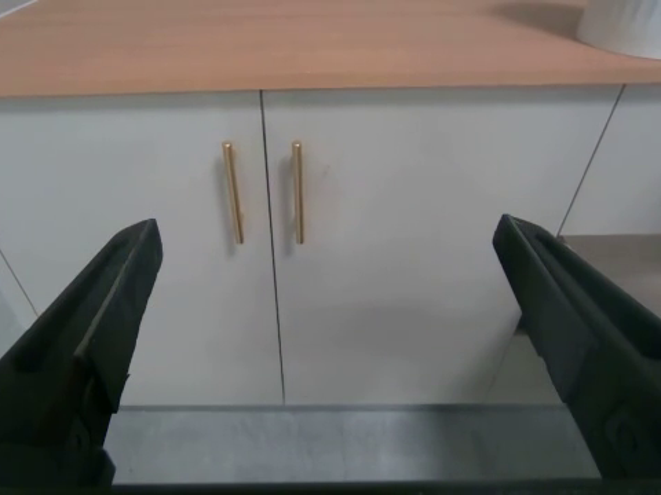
what depth is point [409, 32] at Answer: 0.628 m
what depth is point [523, 367] at Answer: 0.888 m
what depth is point [559, 76] at Answer: 0.503 m
what depth is point [409, 283] at Answer: 0.720 m
